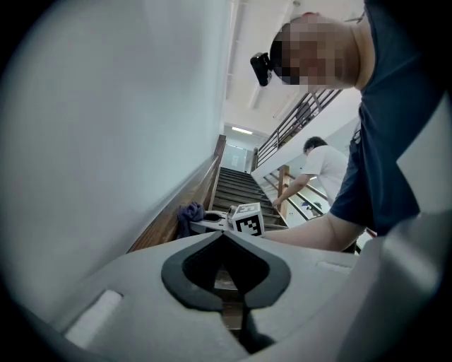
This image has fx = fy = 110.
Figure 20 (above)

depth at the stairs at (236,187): 2.46m.
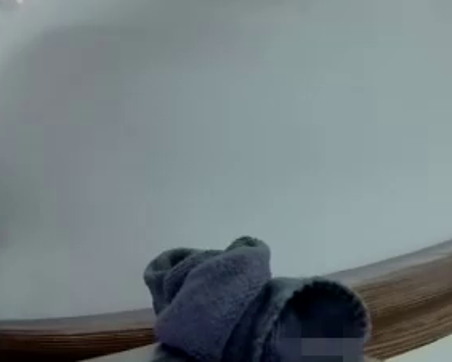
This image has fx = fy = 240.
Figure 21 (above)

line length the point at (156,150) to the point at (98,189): 0.08m.
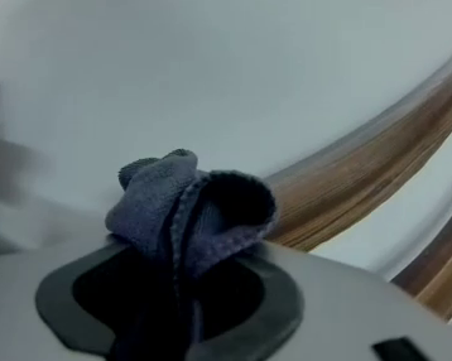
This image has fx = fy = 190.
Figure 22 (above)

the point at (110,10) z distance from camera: 0.17m.
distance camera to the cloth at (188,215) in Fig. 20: 0.25m.
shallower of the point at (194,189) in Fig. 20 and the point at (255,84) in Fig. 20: The point at (194,189) in Fig. 20.
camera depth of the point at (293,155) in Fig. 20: 1.71m.
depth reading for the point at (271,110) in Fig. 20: 4.27m.
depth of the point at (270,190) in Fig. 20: 2.61m.
